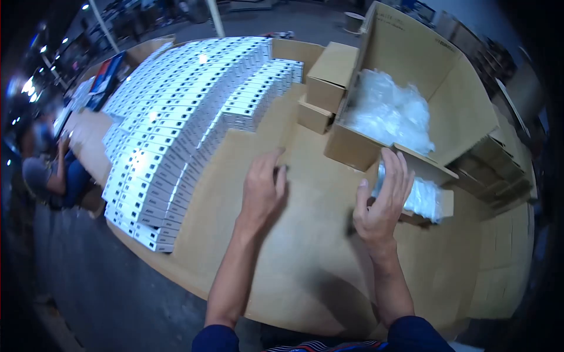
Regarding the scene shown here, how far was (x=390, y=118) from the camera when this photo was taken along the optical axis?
392 mm

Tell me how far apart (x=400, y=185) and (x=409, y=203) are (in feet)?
0.57

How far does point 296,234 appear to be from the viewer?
42.6cm

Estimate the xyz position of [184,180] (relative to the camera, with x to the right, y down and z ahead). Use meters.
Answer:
(-0.240, 0.010, 0.424)

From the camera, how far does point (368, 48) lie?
377 mm

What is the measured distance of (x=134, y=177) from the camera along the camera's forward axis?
31.2 centimetres

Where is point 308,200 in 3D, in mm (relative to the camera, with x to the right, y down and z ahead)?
(78, 62, 458)

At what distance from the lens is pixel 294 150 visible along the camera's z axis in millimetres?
503

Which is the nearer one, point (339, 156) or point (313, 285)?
point (313, 285)

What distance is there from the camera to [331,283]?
0.36 meters

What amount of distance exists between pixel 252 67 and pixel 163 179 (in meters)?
0.41

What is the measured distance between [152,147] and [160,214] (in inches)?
6.16

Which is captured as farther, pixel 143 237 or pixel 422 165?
pixel 143 237

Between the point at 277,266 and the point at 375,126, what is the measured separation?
410 mm

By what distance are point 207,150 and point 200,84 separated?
0.18m

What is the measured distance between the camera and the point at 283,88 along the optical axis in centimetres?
56.1

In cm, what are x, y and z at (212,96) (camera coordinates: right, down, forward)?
(-16.5, -20.4, 40.7)

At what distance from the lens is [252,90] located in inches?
19.20

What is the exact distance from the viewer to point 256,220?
1.091 feet

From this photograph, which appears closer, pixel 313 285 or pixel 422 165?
pixel 422 165

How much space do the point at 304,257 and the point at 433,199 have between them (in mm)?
368
